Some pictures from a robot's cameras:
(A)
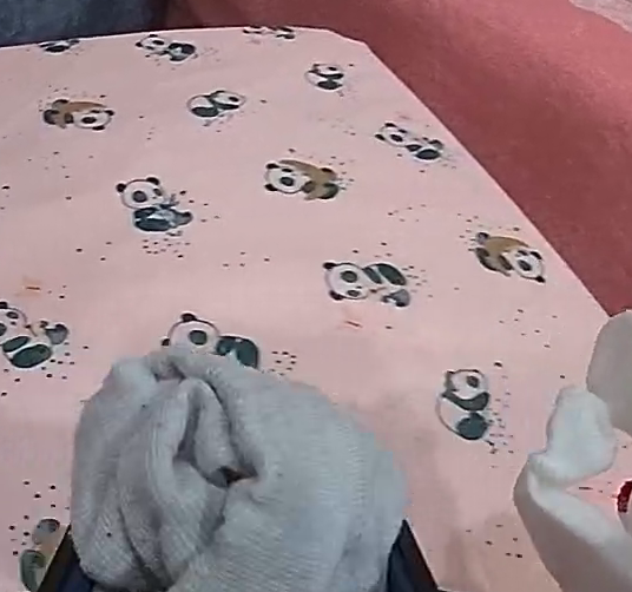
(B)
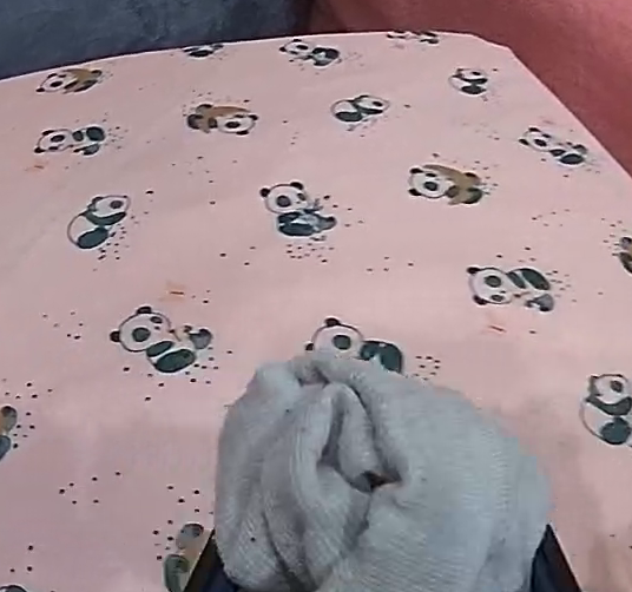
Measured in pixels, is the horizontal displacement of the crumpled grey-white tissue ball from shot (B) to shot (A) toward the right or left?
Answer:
Left
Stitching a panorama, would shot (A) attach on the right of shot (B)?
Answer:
Yes
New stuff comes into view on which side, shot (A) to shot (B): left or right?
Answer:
Left
